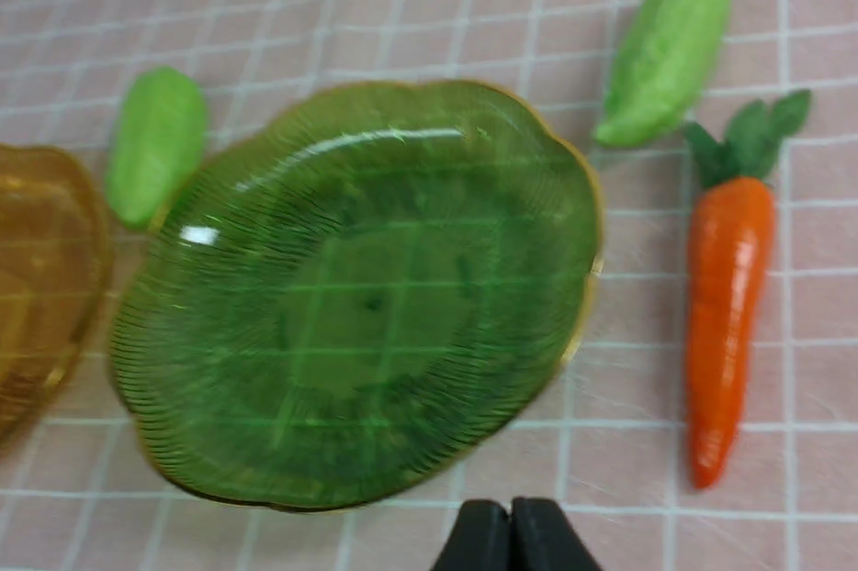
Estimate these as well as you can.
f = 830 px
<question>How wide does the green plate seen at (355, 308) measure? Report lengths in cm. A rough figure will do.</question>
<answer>24 centimeters</answer>
